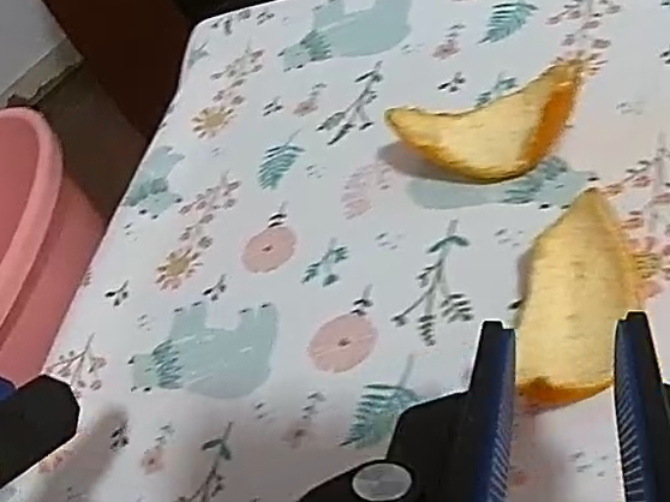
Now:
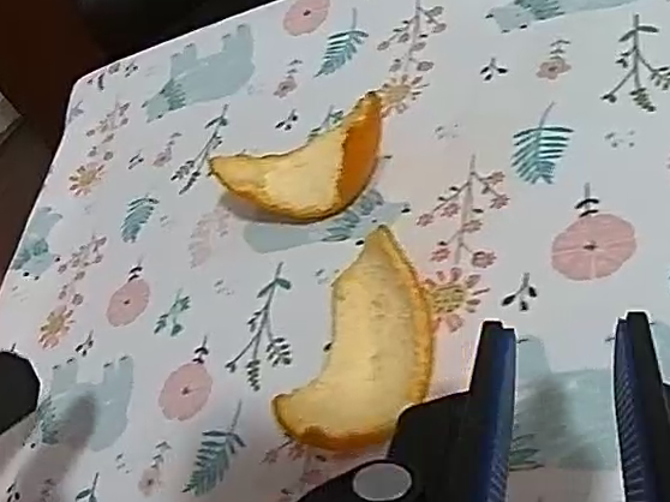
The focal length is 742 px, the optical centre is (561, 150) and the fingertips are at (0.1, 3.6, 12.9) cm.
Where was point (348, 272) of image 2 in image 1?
[548, 231]
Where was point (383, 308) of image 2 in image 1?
[584, 269]
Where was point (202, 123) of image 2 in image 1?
[351, 76]
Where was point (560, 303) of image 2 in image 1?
out of view
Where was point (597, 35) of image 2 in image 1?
out of view
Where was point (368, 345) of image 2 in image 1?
[565, 304]
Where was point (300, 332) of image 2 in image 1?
[481, 289]
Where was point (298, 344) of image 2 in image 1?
[479, 301]
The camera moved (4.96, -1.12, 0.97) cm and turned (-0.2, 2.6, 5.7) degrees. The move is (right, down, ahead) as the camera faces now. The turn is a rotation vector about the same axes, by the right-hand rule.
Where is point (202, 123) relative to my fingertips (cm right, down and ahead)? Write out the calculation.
In image 1: (351, 76)
Lens distortion: too large to triangulate
Depth ≈ 29.9 cm
Right of the camera ≈ -15.8 cm
Down from the camera ≈ -1.2 cm
From the fingertips = (right, down, depth) − fingertips = (-15.8, -1.2, 29.9) − (0.1, 3.6, 12.9) = (-15.9, -4.8, 17.0) cm
Would the fingertips close on that exact spot? no
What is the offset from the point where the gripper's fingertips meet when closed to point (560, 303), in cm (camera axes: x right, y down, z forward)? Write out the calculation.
In image 1: out of view, so can't triangulate
Depth ≈ 19.2 cm
Right of the camera = (x − centre x) × depth ÷ focal length = (560 − 561) × 19.2 ÷ 742 = 0.0 cm
Down from the camera = (y − centre y) × depth ÷ focal length = (303 − 150) × 19.2 ÷ 742 = 4.0 cm
From the fingertips = (right, down, depth) − fingertips = (0.0, 4.0, 19.2) − (0.1, 3.6, 12.9) = (-0.1, 0.4, 6.3) cm
Would the fingertips close on that exact spot? no
